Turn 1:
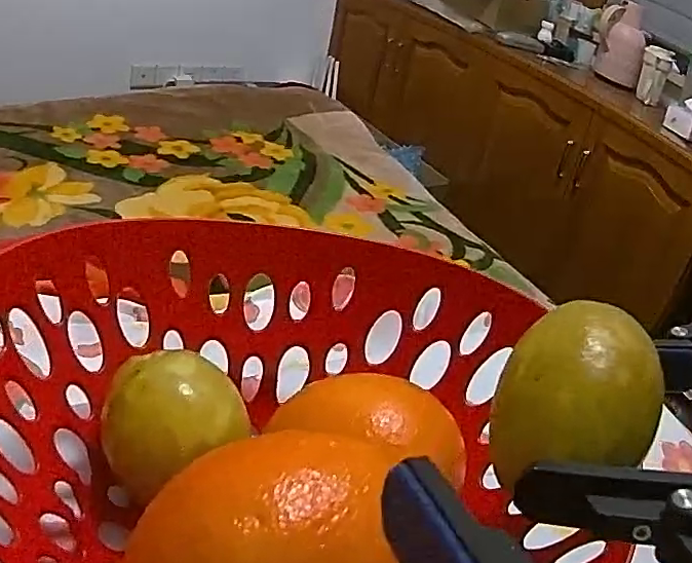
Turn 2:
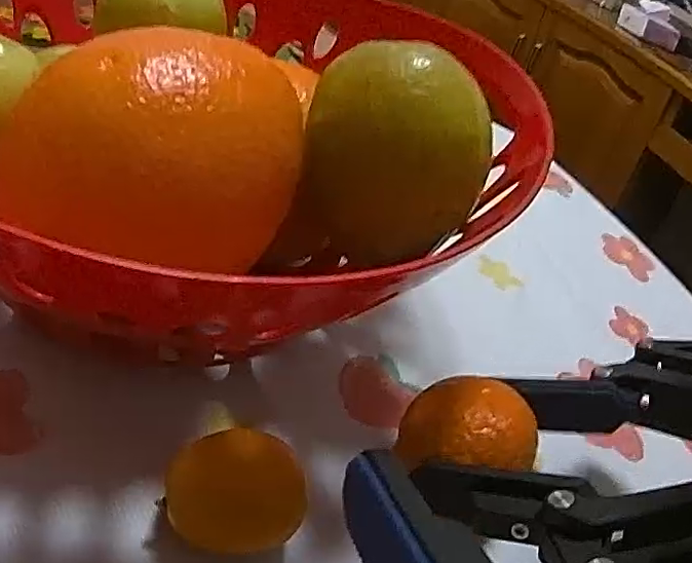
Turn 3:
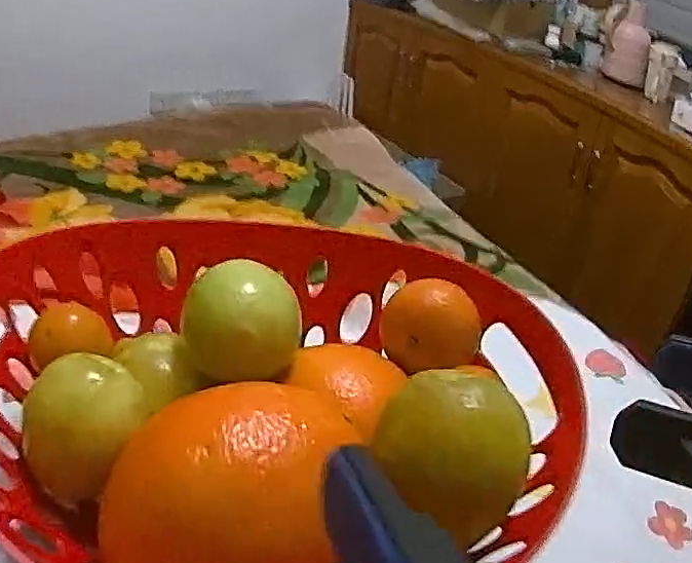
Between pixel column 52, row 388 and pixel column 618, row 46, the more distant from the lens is pixel column 618, row 46.
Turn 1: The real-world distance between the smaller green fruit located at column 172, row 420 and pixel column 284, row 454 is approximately 7.3 centimetres.
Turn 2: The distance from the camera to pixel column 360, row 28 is 28.4 centimetres.
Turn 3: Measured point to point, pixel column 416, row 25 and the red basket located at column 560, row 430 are 194.7 centimetres apart.
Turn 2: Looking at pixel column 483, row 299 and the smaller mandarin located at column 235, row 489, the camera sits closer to the smaller mandarin located at column 235, row 489.
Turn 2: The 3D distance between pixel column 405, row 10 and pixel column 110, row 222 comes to 19.5 centimetres.
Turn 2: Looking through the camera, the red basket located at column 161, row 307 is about 12.5 centimetres away.
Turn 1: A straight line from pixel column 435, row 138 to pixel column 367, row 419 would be 180.2 centimetres long.
